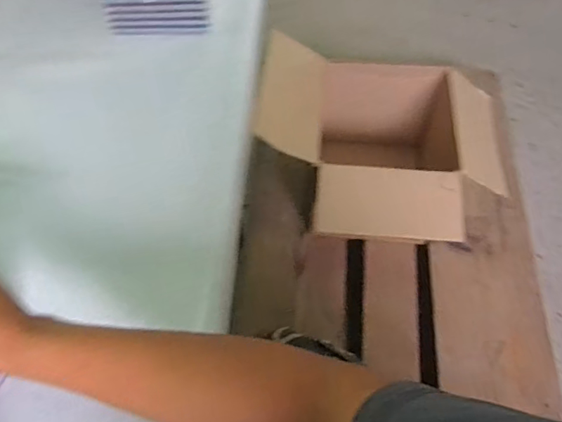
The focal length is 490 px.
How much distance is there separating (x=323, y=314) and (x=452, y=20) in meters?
1.28

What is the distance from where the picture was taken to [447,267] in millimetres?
1141

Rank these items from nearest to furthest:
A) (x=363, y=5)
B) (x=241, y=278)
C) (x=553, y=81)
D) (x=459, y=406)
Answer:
(x=459, y=406)
(x=241, y=278)
(x=553, y=81)
(x=363, y=5)

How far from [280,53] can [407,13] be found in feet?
3.92

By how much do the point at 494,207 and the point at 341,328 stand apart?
0.49 metres

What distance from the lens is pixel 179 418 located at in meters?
0.32

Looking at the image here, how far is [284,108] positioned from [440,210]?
0.35 m

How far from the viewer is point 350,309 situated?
1.15m

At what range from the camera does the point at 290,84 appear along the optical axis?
972 mm

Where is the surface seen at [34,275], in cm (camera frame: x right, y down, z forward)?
(-23.8, 6.2, 47.8)

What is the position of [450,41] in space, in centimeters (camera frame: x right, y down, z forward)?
(63.0, -62.8, 183.4)

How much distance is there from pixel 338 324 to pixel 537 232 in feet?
2.09

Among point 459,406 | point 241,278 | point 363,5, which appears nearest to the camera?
point 459,406

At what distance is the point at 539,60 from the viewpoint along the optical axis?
1.67 m

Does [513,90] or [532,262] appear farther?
[513,90]

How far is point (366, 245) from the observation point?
120.2 centimetres

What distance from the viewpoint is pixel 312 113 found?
3.382 ft

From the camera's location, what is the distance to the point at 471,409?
259 millimetres

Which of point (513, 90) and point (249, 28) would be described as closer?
point (249, 28)

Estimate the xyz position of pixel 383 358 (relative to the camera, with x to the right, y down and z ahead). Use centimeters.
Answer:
(21.4, 30.6, 102.7)

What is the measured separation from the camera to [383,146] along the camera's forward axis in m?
1.27

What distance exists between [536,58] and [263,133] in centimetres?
125.1

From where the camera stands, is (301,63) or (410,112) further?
(410,112)
